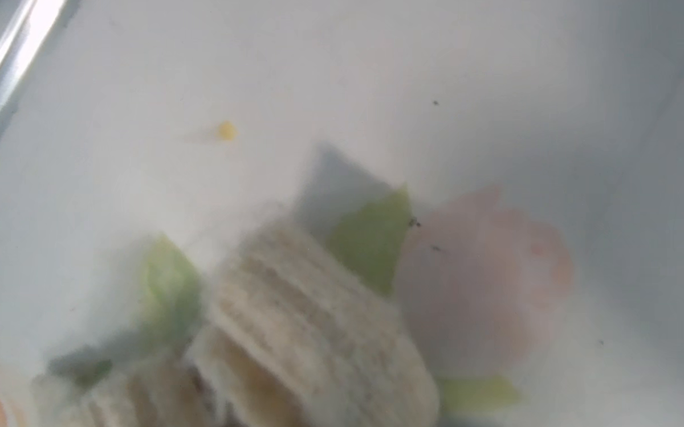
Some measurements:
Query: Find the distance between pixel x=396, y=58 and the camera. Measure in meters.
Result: 0.083 meters
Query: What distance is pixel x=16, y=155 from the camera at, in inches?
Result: 4.7 inches
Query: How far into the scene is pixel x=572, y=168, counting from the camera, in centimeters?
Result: 7.7 centimeters
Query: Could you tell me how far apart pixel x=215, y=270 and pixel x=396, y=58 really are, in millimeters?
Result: 70 millimeters
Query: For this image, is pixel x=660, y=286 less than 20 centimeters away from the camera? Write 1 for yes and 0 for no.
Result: 1
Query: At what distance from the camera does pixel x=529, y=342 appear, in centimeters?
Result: 8.9 centimeters
